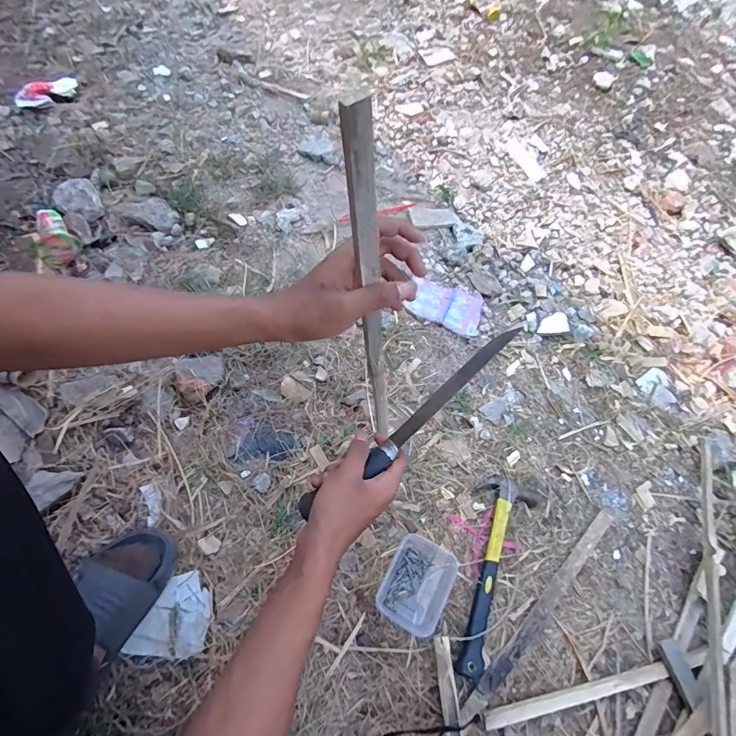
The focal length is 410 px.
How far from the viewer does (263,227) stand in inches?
33.65

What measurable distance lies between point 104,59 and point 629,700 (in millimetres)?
1747

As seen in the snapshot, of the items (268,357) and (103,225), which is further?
(103,225)

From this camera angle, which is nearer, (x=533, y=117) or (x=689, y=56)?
(x=533, y=117)

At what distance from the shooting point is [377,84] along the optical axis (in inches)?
43.54

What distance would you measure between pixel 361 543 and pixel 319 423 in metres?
0.194

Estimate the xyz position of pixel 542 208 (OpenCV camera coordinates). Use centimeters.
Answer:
(40.6, -37.1, 94.6)

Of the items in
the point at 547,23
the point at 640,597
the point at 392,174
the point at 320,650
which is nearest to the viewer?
the point at 320,650

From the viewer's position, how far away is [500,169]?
993 mm

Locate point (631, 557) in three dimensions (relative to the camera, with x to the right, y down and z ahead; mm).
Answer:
(402, 290, 620)

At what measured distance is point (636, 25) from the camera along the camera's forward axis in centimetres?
123.6

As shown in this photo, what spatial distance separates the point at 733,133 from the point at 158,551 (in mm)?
1582

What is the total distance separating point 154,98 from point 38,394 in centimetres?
82.5

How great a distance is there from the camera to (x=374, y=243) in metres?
0.302

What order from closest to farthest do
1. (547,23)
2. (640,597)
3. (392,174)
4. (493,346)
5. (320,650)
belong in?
(493,346) < (320,650) < (640,597) < (392,174) < (547,23)

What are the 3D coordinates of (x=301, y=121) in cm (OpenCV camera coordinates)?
(-16.8, -62.4, 102.6)

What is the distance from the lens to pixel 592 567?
60.5 cm

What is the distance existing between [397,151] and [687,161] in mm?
729

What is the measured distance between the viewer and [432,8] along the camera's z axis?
1.288 metres

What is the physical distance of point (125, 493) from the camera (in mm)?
601

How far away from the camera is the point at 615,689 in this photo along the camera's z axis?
510 mm

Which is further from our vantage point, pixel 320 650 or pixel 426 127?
pixel 426 127

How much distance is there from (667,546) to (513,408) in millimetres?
308
